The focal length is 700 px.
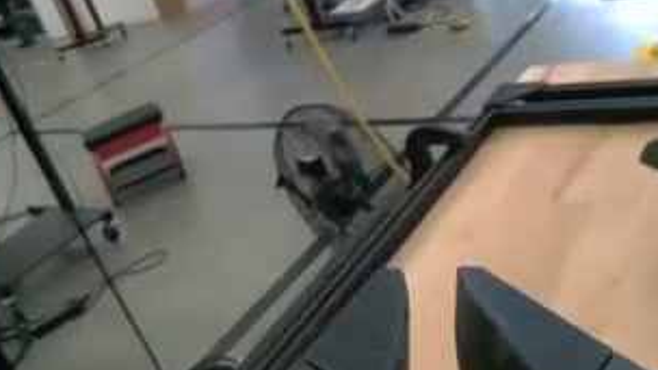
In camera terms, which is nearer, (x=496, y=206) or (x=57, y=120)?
(x=496, y=206)

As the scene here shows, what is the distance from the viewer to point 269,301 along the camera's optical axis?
2267mm

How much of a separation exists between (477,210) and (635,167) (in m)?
0.155

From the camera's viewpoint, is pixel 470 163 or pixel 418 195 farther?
pixel 470 163

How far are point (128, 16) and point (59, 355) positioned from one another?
418.2 cm

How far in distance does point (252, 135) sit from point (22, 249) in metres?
1.247

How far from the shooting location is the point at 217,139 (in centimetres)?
379.1

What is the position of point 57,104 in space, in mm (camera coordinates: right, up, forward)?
(-1817, 539, 4755)

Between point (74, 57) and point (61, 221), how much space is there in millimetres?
2899

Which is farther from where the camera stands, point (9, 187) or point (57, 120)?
point (57, 120)

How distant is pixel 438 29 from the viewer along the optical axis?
164.53 inches

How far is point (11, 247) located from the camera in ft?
10.040

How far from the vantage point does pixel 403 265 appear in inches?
25.14

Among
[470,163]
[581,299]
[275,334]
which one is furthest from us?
[470,163]

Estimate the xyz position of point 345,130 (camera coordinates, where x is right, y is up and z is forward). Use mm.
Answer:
(47, 151, 1948)

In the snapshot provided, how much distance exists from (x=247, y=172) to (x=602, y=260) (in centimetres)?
281.2

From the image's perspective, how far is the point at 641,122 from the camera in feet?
2.385

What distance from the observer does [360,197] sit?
1.951 meters

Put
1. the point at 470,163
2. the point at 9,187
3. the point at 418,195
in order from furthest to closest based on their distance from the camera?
the point at 9,187 → the point at 470,163 → the point at 418,195

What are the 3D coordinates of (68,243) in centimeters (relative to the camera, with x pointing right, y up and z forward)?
(-112.2, -25.1, 307.4)

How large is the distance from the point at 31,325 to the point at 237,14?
12.419 feet

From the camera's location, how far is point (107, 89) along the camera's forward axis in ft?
16.068

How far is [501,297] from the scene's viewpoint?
0.092m
